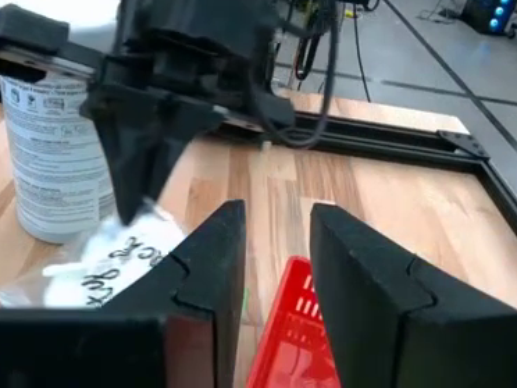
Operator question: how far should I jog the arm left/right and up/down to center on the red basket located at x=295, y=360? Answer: 3.8 centimetres right, 24.1 centimetres down
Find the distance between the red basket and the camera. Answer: 36.5 centimetres
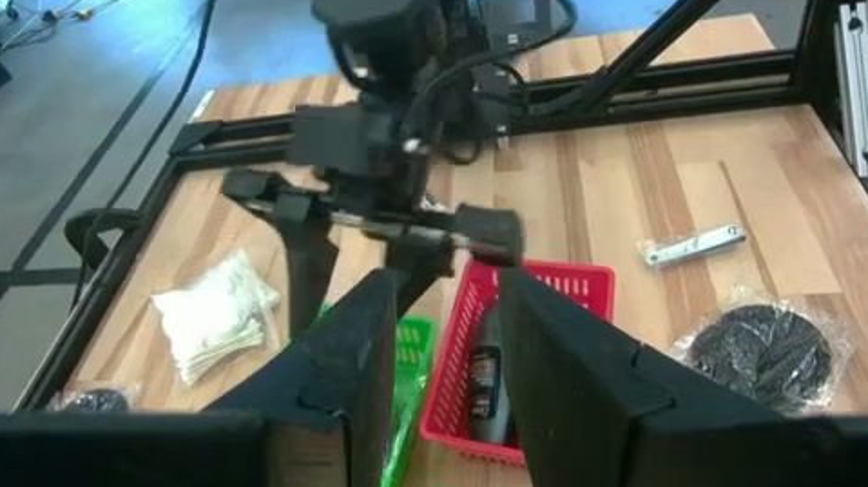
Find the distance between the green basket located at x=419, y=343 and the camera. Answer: 44.6 centimetres
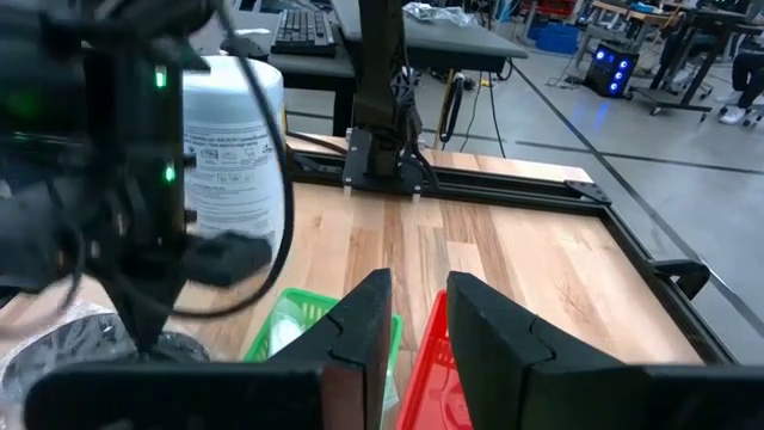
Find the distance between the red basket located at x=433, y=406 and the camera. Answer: 34.4 centimetres
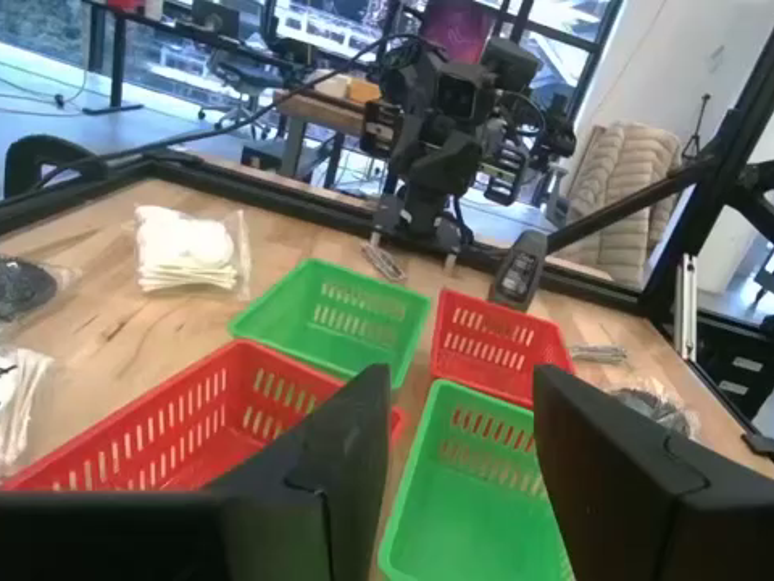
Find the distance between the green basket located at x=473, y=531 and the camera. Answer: 30.5 centimetres
